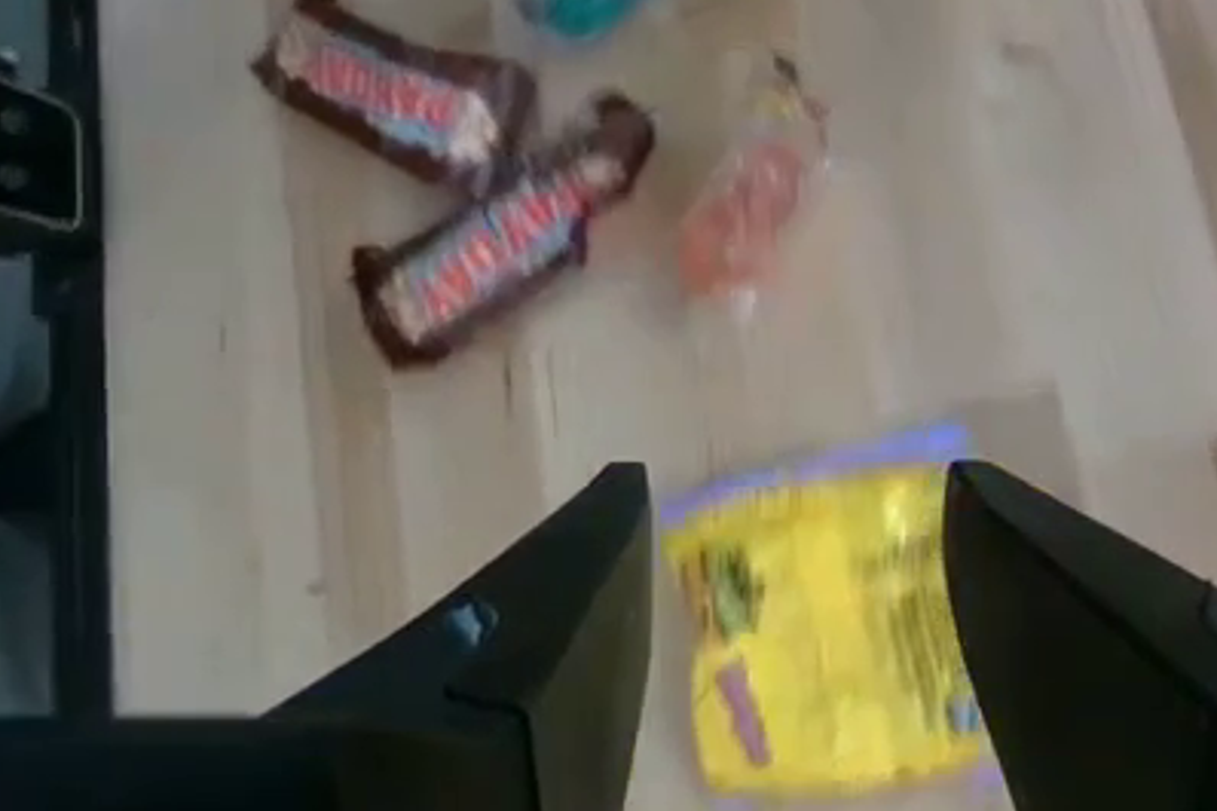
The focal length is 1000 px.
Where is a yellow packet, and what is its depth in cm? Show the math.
Location: (824, 613)
Edges: (810, 459), (865, 794)
Apparent size = √((865 - 810)² + (794 - 459)²) = 339 px
Actual size ≈ 7.9 cm
Distance from the camera = focal length × actual size / apparent size = 1000 × 7.9 / 339 = 23.3 cm
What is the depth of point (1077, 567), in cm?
8.0
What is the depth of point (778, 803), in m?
0.24
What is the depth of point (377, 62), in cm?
27.7
